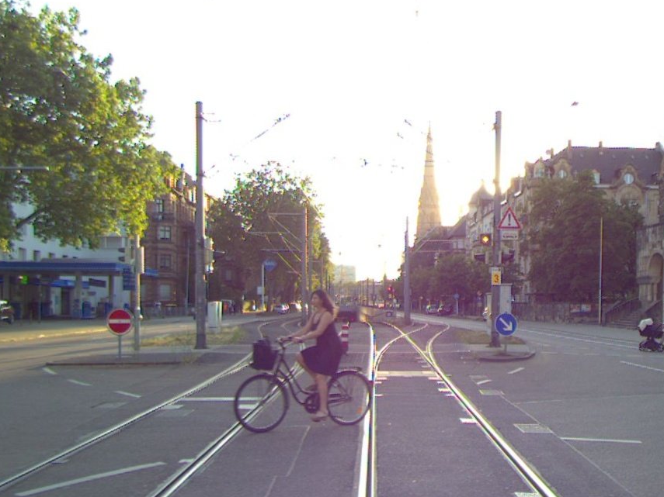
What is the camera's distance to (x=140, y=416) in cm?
1017

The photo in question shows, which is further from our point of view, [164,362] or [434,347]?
[434,347]

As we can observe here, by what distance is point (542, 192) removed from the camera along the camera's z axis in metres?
67.7

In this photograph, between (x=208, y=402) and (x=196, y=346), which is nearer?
(x=208, y=402)

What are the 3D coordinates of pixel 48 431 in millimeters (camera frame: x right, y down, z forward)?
(-3187, 2022, 9024)

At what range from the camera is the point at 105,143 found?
174 feet

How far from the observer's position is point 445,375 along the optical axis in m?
14.7

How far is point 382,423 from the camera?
9247 millimetres

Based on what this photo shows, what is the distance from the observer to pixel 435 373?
15.2 m

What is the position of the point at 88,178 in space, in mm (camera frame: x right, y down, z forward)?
(-15715, -4276, 52714)

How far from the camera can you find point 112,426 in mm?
9251

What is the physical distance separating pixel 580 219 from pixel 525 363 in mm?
45267

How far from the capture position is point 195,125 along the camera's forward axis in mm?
24834

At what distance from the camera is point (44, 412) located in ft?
34.4

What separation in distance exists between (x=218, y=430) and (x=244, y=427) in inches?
11.8

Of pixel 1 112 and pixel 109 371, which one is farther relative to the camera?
pixel 1 112

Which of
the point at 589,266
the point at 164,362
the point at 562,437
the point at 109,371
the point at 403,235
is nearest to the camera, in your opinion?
the point at 562,437

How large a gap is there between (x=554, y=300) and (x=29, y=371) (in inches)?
2064

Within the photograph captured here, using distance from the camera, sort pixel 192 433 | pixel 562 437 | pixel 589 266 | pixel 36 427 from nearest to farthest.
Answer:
1. pixel 562 437
2. pixel 192 433
3. pixel 36 427
4. pixel 589 266

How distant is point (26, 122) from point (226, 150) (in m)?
37.2

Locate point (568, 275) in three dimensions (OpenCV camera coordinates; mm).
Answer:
(19094, 2104, 59742)

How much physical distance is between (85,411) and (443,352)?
1193 centimetres

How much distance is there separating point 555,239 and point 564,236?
10.7 ft
